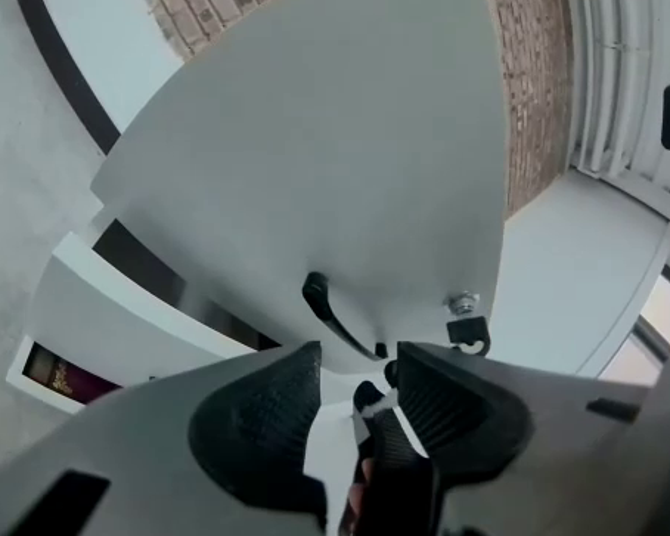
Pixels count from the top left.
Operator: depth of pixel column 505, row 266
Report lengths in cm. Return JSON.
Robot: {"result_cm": 124.2}
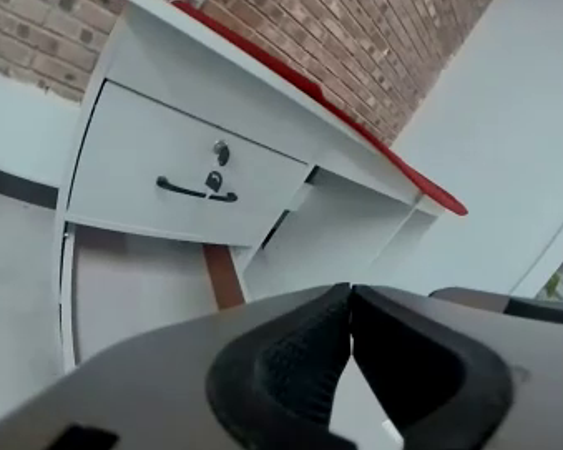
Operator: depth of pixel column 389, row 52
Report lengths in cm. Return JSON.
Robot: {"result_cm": 90.3}
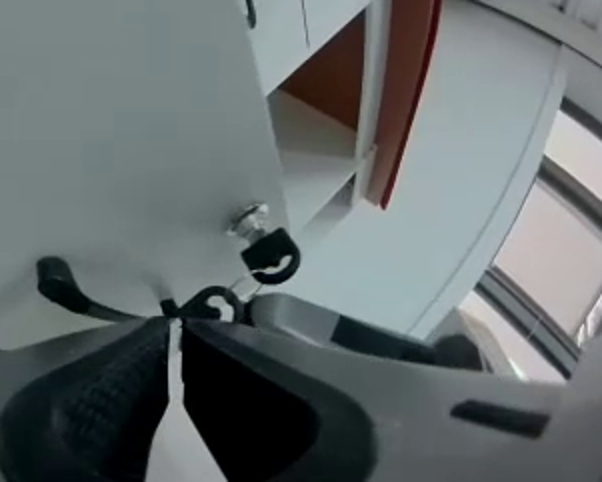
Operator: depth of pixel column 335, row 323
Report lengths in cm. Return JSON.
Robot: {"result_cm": 15.2}
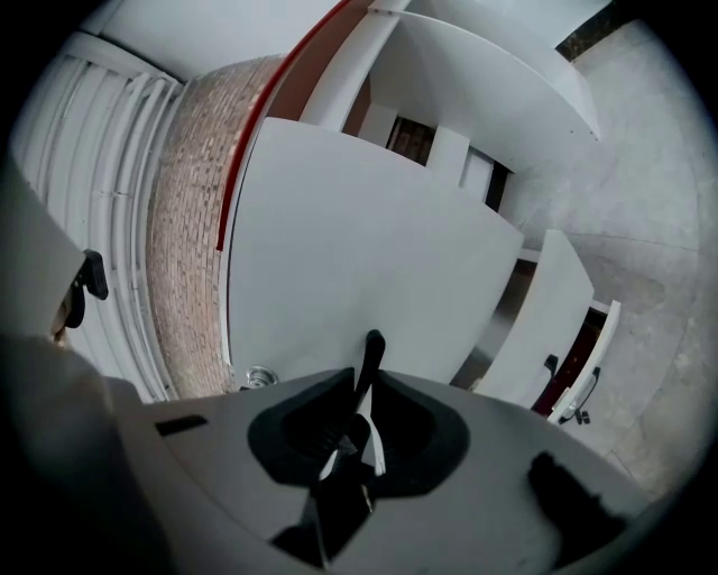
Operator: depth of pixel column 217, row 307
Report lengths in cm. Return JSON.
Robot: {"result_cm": 94.5}
